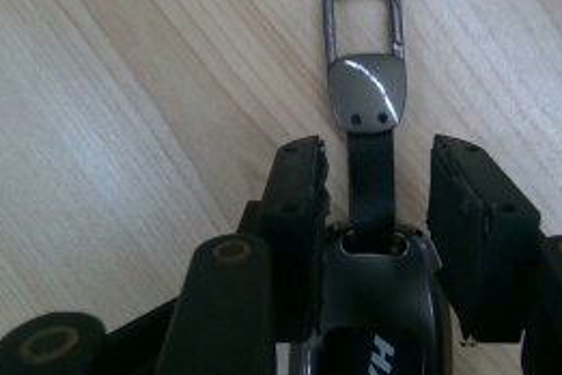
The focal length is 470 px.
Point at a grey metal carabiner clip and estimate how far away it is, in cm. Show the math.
Location: (367, 80)
Endpoints: (326, 57), (403, 51)
Size in pixels = √((403 - 326)² + (57 - 51)²) = 77 px
Physical size ≈ 2.1 cm
Depth = focal length × physical size / size in pixels = 470 × 2.1 / 77 = 12.8 cm
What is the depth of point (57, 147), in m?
0.136
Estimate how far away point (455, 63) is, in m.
0.130
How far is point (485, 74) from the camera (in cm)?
12.9
